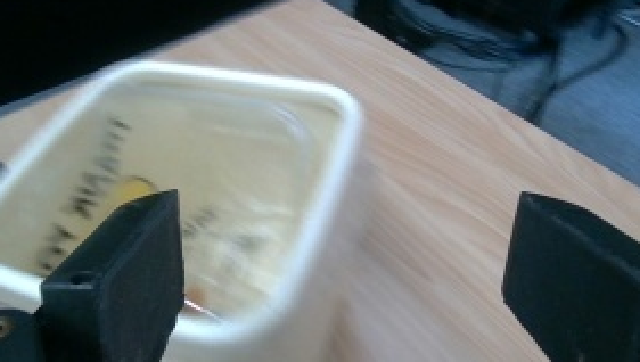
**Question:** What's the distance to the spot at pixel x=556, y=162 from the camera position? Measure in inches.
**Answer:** 16.7 inches

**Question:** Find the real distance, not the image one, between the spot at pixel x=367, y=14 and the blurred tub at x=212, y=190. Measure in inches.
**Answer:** 47.2 inches

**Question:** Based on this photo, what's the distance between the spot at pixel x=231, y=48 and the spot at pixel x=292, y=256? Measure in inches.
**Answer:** 17.1 inches

